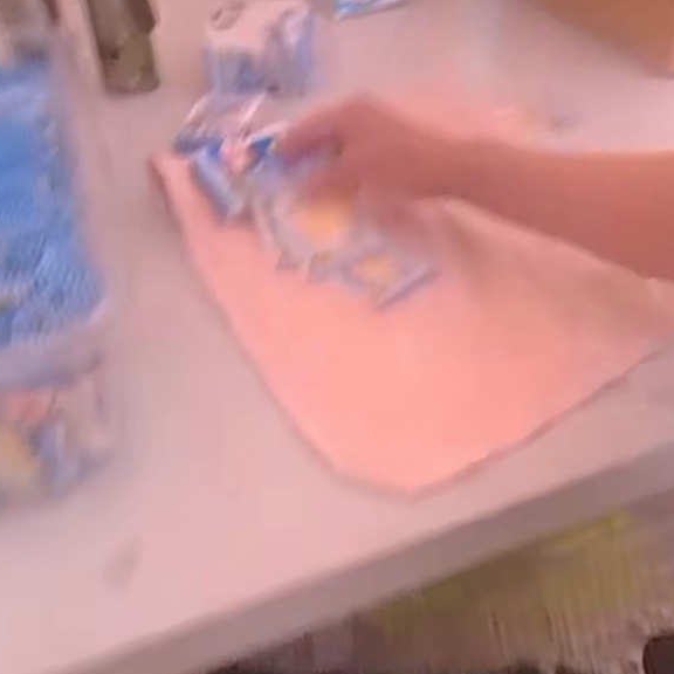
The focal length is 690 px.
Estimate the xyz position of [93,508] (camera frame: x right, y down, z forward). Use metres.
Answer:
(-0.129, 0.090, 0.363)

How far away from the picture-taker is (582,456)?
0.40 m

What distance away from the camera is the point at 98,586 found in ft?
1.11

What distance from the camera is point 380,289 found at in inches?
19.30

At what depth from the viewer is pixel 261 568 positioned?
347mm

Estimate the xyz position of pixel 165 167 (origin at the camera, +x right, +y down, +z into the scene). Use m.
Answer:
(-0.143, -0.141, 0.556)

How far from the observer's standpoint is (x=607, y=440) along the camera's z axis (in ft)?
1.32

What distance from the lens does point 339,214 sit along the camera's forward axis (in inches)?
20.56

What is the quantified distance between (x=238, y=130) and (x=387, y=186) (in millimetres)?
227

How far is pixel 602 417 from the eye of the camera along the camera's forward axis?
41.4 cm

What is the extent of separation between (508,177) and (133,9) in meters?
0.48

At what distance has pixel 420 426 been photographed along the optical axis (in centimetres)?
41.6

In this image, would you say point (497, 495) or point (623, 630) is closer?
point (497, 495)

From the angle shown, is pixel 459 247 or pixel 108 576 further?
pixel 459 247

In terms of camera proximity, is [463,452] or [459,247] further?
[459,247]

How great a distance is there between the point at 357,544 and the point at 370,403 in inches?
3.75

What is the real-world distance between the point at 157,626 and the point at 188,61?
91.3 cm

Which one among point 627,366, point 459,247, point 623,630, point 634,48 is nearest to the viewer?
point 627,366

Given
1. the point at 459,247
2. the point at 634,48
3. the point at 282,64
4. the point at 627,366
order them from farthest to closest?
the point at 634,48
the point at 282,64
the point at 459,247
the point at 627,366

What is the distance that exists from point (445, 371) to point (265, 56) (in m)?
0.45

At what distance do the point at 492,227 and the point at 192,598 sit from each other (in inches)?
12.81

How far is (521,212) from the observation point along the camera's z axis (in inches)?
18.68

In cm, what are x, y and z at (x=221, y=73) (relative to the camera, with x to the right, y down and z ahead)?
(-12.5, -28.7, 71.9)
